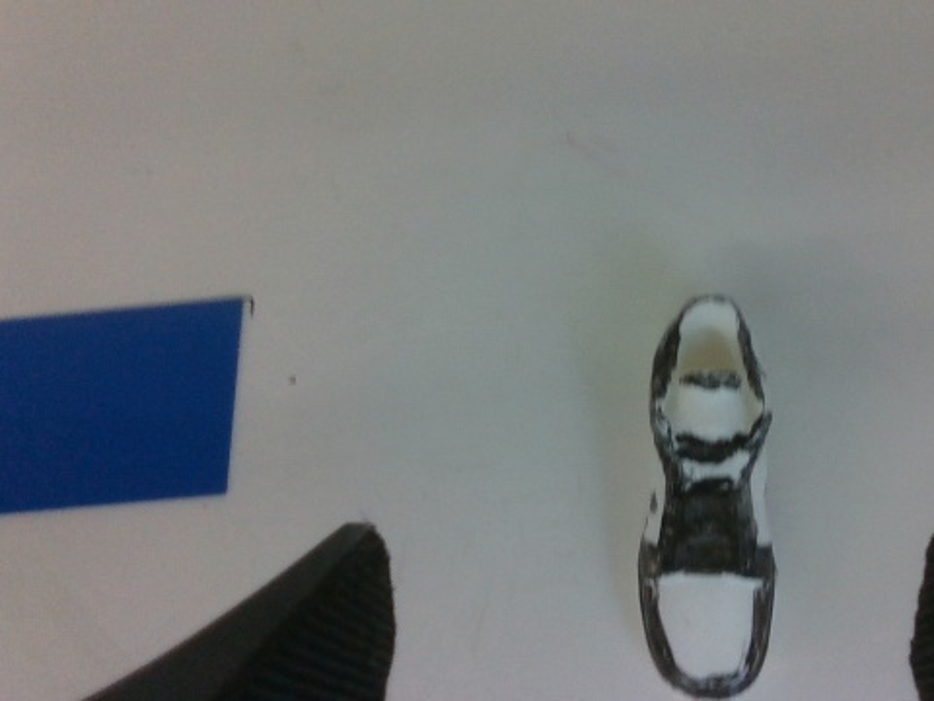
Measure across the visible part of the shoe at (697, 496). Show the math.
Real size ~ 4.1 cm
Edges: (652, 496), (763, 496)
Size in pixels = 763 - 652 = 111 px
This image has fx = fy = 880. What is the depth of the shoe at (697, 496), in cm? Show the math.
Depth = focal length * real size / size in pixels = 880 * 4.1 / 111 = 32.5 cm
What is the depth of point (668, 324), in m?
0.41
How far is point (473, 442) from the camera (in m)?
0.40
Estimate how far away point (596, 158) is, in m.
0.45
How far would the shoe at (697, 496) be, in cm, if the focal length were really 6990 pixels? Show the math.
Depth = focal length * real size / size in pixels = 6990 * 4.1 / 111 = 258.2 cm
